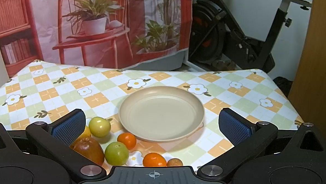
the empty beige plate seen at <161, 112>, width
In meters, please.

around 0.194 m

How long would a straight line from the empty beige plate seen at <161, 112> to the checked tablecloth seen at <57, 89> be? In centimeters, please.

around 32.6 cm

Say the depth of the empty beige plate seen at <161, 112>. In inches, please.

around 19.0 in

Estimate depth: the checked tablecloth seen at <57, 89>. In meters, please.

around 0.574 m

